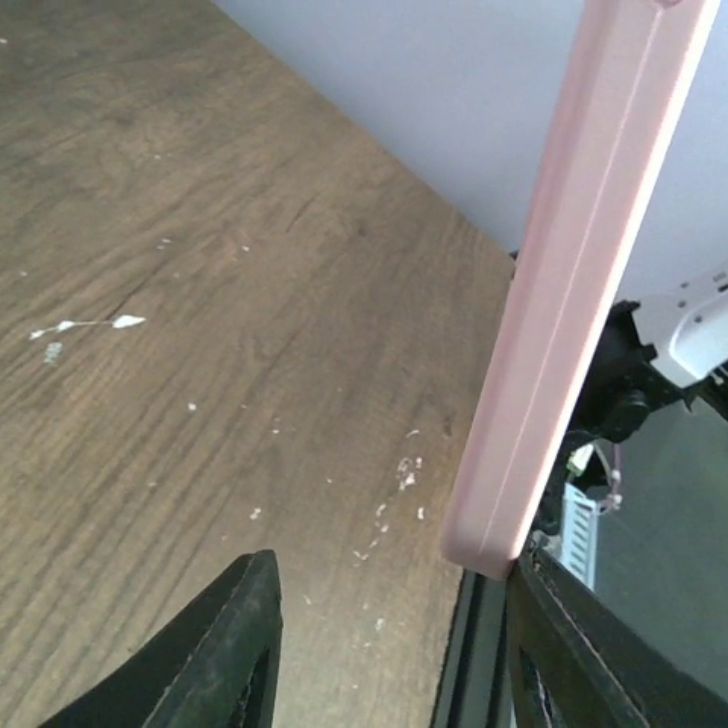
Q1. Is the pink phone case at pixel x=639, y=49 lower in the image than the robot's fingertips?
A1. No.

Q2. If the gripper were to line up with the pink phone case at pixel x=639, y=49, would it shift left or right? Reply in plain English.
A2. With respect to the fingers, the pink phone case at pixel x=639, y=49 is located on the right.

